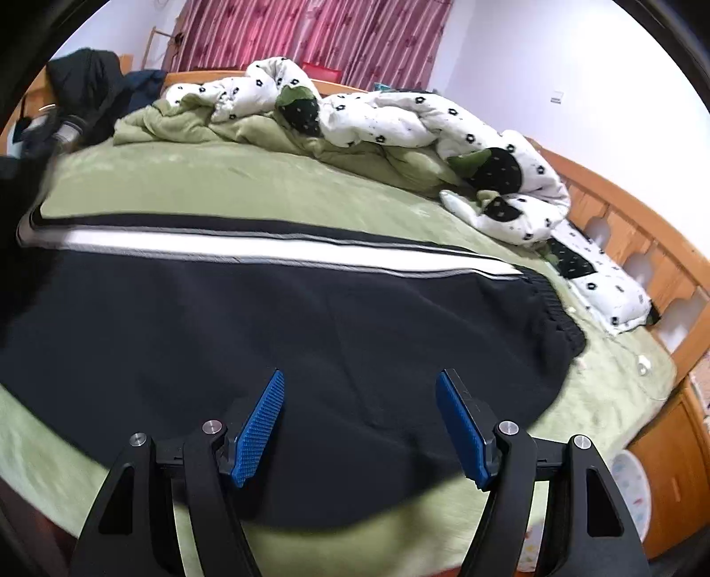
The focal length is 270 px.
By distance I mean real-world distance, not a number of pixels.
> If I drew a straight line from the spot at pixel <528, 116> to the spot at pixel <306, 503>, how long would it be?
71.7 in.
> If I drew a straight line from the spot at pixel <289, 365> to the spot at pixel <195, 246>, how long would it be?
6.3 in.
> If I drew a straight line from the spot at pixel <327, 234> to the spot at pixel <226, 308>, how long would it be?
6.0 in.
